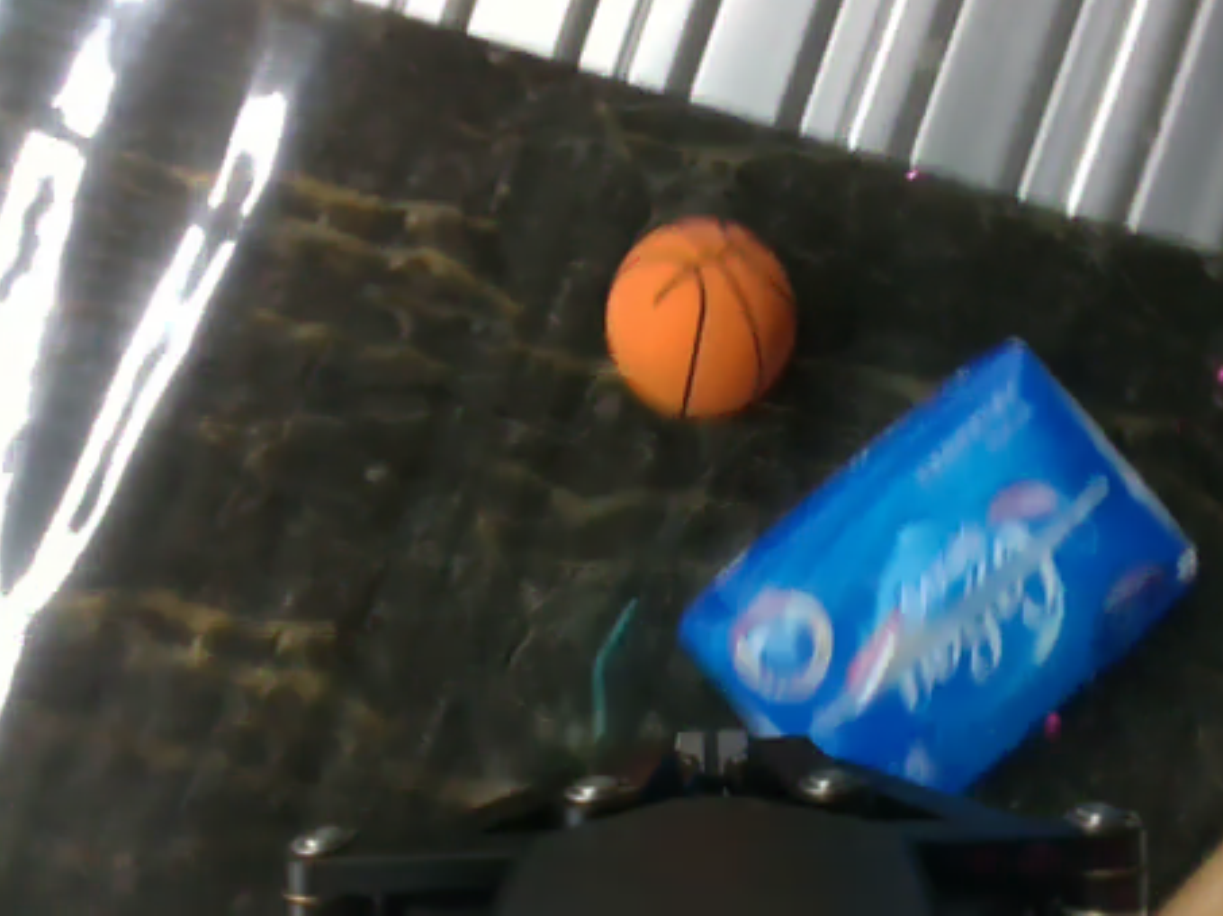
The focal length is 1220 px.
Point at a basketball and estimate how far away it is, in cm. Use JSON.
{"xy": [700, 303], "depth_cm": 36.2}
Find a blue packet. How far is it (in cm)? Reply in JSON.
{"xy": [970, 574], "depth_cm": 36.8}
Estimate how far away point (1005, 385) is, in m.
0.379
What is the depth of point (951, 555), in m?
0.370
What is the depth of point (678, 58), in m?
0.422
